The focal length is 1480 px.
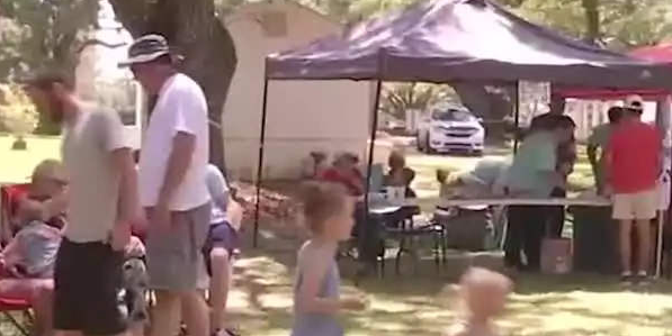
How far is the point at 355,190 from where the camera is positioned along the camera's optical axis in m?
11.1

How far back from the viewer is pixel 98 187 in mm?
5553

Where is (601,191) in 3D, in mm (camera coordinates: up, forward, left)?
(-188, 11727, -2107)

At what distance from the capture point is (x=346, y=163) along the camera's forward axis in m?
12.0

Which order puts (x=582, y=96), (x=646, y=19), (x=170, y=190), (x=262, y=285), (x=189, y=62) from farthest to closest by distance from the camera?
1. (x=646, y=19)
2. (x=582, y=96)
3. (x=189, y=62)
4. (x=262, y=285)
5. (x=170, y=190)

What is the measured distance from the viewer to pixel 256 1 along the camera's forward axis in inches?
945

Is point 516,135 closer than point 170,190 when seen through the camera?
No

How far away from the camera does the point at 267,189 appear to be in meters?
19.3

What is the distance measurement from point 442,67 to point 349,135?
41.5 ft

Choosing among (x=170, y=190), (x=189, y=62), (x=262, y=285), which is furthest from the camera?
(x=189, y=62)

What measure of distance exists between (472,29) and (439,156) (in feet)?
74.7

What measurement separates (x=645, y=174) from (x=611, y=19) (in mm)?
23747

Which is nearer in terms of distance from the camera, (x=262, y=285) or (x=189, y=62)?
(x=262, y=285)

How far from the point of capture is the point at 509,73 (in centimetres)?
1084

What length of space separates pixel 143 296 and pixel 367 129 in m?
17.2

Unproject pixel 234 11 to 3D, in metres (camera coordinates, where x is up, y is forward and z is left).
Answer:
(2.55, 24.22, 1.65)

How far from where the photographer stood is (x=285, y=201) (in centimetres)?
1714

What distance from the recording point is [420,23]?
1130 cm

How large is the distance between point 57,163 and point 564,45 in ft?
19.0

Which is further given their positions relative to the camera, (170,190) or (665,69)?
(665,69)

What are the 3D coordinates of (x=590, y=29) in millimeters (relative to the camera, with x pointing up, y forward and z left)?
(2052, 21966, -3772)

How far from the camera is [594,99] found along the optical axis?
1580cm

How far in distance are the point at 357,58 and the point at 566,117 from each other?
2.31 metres
